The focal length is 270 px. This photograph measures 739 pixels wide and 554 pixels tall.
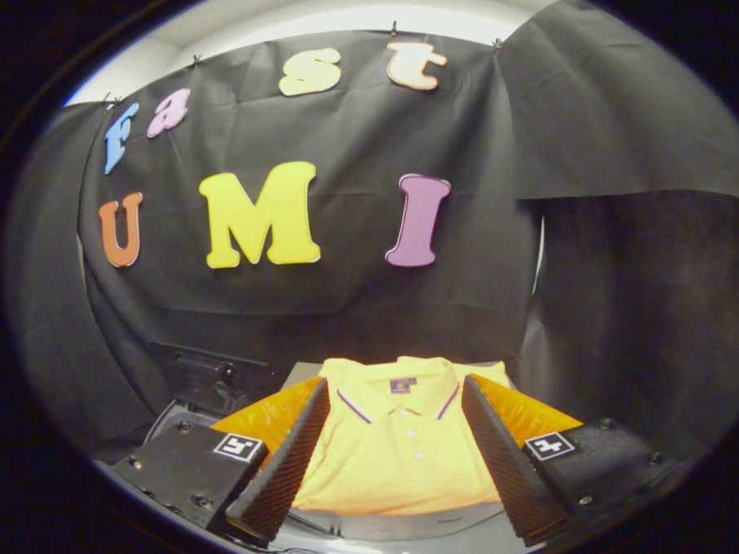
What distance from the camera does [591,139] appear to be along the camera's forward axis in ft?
0.987

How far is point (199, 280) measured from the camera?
28.24 inches

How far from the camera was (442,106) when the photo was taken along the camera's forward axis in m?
0.567

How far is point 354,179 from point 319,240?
0.203 m

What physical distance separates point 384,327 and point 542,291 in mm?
486

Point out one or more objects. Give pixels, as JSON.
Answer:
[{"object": "folded yellow polo shirt", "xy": [396, 450]}]

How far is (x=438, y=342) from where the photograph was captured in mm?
797

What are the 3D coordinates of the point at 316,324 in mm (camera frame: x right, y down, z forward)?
(-161, 163, 774)

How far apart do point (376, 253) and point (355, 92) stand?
1.772ft

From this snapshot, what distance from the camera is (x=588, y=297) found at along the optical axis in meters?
0.460

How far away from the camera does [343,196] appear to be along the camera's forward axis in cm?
65.3

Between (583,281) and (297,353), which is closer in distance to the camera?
(583,281)

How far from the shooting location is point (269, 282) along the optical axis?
0.726m

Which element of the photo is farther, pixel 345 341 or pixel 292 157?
pixel 345 341

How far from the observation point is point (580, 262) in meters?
0.482

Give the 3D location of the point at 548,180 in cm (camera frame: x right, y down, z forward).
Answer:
(40.8, -26.3, 47.2)

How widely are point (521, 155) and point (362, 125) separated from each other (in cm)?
43.5

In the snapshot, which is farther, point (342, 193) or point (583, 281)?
point (342, 193)
